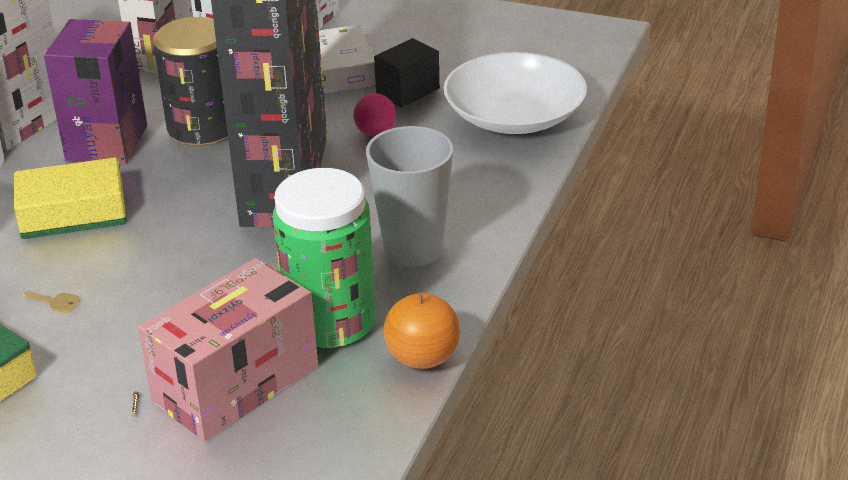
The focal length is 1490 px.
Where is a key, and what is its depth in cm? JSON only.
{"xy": [57, 302], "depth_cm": 129.5}
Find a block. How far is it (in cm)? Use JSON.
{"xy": [407, 72], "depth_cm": 152.7}
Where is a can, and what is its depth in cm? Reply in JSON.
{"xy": [190, 81], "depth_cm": 144.9}
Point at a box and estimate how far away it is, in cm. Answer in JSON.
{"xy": [229, 347], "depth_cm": 112.9}
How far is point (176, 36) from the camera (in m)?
1.454
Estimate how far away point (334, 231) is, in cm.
116.9
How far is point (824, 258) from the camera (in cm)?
234.8
